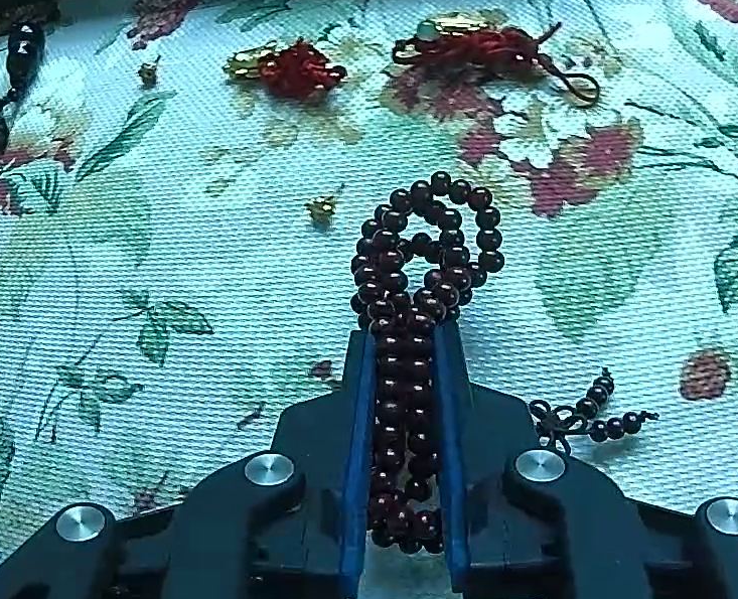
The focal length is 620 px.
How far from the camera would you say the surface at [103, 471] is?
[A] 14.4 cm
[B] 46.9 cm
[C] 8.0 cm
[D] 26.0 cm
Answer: [A] 14.4 cm
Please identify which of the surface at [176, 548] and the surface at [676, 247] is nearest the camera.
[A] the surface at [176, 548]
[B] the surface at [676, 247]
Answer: [A] the surface at [176, 548]
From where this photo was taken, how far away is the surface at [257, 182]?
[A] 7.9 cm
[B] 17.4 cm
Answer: [B] 17.4 cm
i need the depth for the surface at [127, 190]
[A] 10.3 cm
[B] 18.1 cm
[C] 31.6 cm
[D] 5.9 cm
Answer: [B] 18.1 cm
